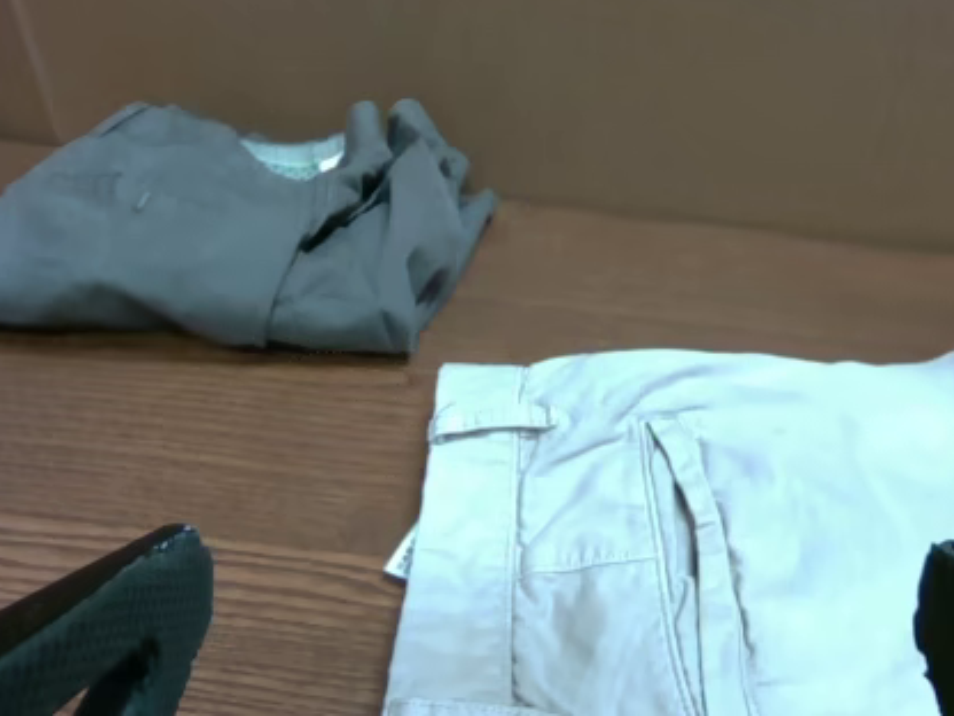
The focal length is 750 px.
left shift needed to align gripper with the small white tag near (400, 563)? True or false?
True.
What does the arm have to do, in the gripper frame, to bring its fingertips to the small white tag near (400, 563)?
6.5cm left; 14.5cm down; 14.4cm forward.
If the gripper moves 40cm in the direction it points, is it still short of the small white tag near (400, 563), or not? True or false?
False.
